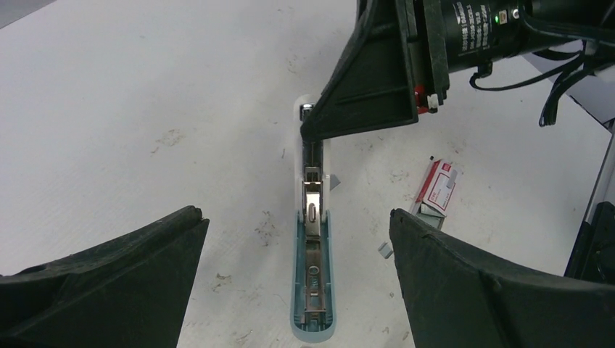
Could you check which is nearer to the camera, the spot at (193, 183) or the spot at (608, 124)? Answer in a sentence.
The spot at (193, 183) is the nearer one.
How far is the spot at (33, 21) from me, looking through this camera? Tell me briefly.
Somewhere near 13.4 inches.
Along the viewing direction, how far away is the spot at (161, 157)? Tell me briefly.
Roughly 13.1 inches from the viewpoint.
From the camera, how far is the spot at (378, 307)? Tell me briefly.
Around 13.6 inches.
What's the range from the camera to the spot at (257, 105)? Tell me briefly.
Roughly 15.0 inches.
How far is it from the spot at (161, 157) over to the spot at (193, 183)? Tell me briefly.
Roughly 1.7 inches.
